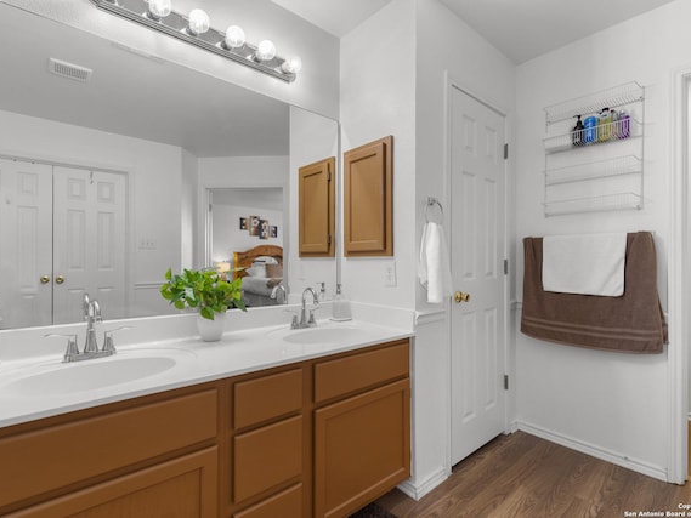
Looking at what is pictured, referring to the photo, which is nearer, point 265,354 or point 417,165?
point 265,354

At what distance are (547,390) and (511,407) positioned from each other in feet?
0.87

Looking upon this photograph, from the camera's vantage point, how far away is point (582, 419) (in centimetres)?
233

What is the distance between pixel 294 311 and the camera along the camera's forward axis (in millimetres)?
2106

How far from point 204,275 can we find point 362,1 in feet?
5.48

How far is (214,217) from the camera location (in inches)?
72.1

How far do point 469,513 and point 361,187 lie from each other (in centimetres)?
173

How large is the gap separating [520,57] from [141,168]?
2.48 m

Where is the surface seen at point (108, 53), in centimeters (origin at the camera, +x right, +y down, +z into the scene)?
(-95, -82, 149)

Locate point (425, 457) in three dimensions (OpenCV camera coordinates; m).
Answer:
(0.42, 1.03, 1.94)

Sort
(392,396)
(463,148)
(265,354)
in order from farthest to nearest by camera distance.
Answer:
(463,148) > (392,396) > (265,354)

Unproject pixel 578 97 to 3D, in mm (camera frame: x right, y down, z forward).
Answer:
(1451, -1006, 2345)

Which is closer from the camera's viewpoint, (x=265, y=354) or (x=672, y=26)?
(x=265, y=354)

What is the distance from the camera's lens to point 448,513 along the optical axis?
1.75 m

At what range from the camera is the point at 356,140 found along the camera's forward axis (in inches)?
87.8

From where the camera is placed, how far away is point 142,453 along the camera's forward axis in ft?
3.41

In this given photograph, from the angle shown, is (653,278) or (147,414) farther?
(653,278)

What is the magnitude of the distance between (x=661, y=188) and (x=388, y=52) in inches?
64.8

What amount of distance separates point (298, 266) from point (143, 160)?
3.13 feet

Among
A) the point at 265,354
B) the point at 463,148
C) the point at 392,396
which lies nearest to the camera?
the point at 265,354

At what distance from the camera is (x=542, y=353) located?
2.51m

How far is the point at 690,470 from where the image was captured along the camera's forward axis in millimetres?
2068

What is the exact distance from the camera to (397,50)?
1.99 meters
